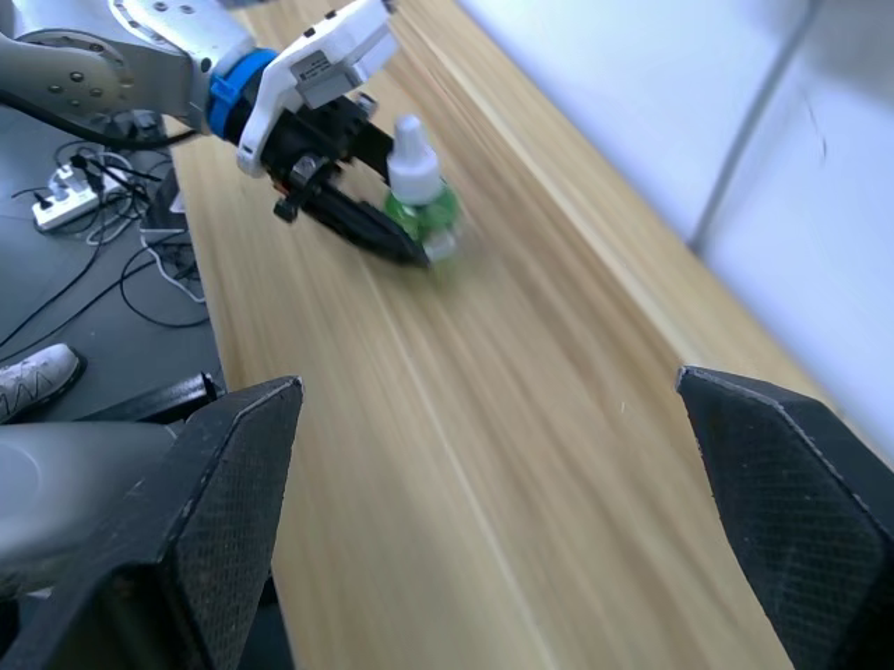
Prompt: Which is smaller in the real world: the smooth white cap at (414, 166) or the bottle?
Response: the smooth white cap

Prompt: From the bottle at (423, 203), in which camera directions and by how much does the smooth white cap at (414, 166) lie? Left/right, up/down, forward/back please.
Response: 5 mm to the left, 16 mm up and 13 mm back

